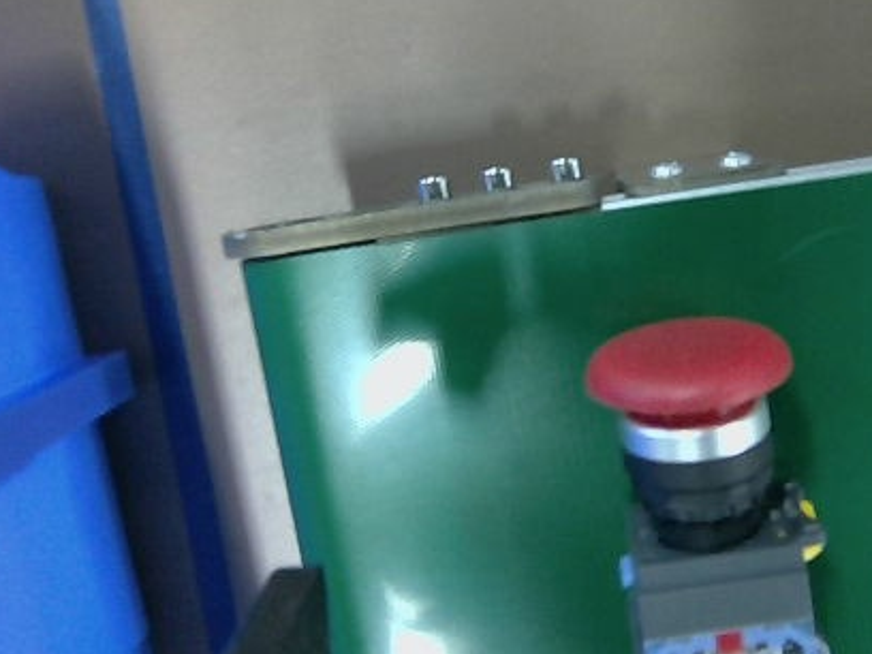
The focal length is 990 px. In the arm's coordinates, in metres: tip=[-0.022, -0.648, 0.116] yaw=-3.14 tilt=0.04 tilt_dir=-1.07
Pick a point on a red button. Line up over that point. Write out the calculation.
Red button: pixel (672, 375)
Where the gripper would land: (626, 481)
Error right in the image: about 0.009 m
Error up in the image: about 0.025 m
Image right, in the arm's axes = (cos(yaw), sin(yaw)) = (cos(-3.14), sin(-3.14)) = (-1.000, -0.002)
Image up, in the arm's axes = (-sin(yaw), cos(yaw)) = (0.002, -1.000)
Move = error right * image right + error up * image up = 0.009 * (-1.000, -0.002) + 0.025 * (0.002, -1.000) = (-0.009, -0.025) m
New position = tip + move = (-0.022, -0.648) + (-0.009, -0.025) = (-0.031, -0.673) m
Length of the move = sqrt((-0.009)^2 + (-0.025)^2) = 0.027 m
Lined up before moving (within 0.02 m)? 0.027 >= 0.02, so no
